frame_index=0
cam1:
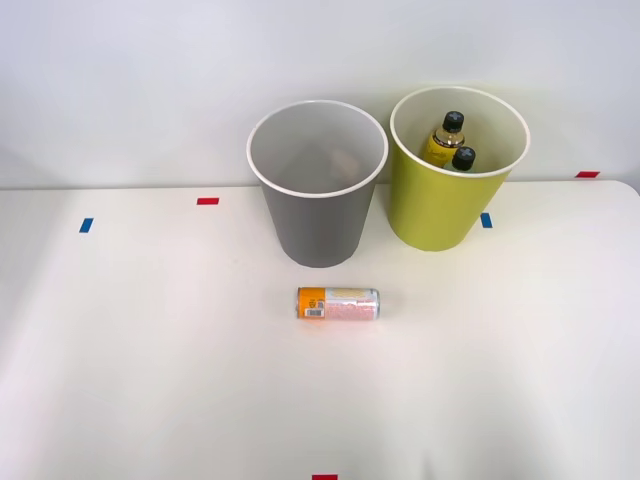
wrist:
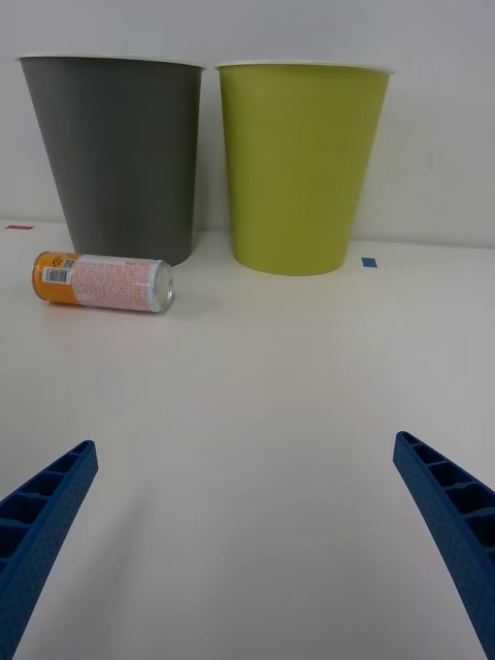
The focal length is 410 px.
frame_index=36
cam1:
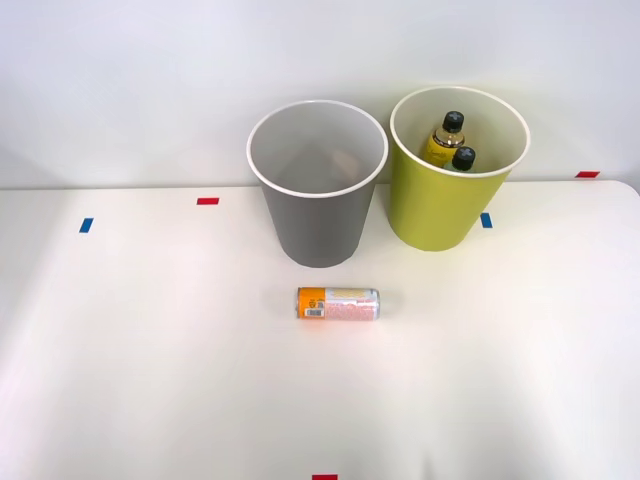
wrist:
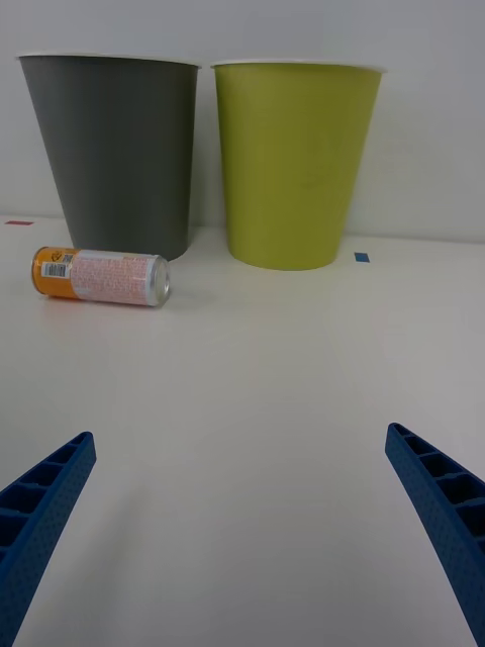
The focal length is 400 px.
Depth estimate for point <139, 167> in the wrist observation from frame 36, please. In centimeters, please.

approx. 44.8 cm

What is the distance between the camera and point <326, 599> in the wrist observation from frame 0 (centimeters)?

approx. 18.4 cm

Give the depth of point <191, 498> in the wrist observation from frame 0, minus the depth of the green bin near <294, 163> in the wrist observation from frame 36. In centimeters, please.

-21.6 cm

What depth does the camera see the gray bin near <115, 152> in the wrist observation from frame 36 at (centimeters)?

approx. 42.9 cm

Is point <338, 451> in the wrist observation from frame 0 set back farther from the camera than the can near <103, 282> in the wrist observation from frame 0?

no

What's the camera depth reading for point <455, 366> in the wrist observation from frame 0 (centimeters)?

approx. 35.1 cm

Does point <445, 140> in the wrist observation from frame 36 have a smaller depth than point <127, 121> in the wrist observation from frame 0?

no

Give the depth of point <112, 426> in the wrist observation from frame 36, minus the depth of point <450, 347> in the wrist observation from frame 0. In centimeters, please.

-11.1 cm

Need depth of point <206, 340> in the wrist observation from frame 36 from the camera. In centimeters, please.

approx. 36.7 cm

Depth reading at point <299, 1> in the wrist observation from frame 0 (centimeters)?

approx. 49.8 cm

